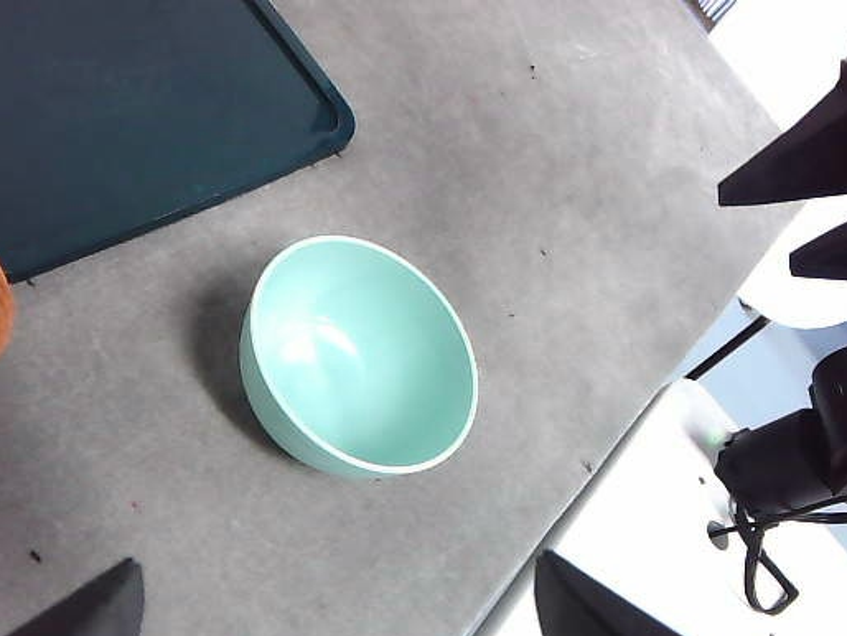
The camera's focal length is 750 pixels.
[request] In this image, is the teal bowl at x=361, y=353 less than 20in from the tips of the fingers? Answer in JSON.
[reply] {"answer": true}
